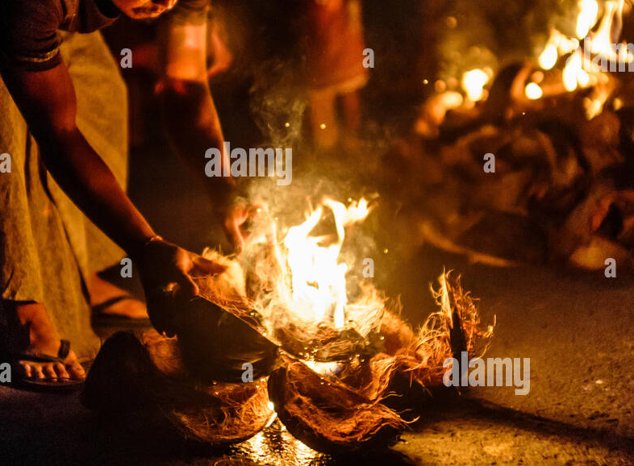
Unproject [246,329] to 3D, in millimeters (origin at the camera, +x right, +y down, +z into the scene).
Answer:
(-244, 331, 2938)

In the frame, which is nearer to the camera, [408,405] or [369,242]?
[408,405]

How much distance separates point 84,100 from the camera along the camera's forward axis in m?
3.84

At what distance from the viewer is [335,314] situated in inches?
127

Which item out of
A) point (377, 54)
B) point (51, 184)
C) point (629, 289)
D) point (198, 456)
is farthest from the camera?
point (377, 54)

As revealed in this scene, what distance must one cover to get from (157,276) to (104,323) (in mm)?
1269

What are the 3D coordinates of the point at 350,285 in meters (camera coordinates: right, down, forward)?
(0.14, 0.22, 3.56)

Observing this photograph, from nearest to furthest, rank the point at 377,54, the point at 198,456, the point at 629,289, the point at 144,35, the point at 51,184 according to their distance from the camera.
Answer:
the point at 198,456 → the point at 51,184 → the point at 629,289 → the point at 144,35 → the point at 377,54

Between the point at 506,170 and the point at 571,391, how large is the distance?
1.83m

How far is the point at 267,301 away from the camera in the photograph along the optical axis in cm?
339

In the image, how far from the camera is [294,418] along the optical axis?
115 inches

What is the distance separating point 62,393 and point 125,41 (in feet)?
13.1

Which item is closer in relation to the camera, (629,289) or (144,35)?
(629,289)

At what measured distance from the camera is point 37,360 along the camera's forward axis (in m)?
3.48

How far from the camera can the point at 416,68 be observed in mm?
8120

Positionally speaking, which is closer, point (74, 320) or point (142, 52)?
point (74, 320)

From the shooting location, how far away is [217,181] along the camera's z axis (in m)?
3.62

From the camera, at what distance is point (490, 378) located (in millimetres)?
3541

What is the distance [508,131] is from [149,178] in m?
2.65

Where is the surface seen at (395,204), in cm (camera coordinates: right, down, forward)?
(46, -17, 507)

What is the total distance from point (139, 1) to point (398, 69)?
527 cm

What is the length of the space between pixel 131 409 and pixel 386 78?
5390mm

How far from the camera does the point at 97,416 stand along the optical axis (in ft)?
10.4
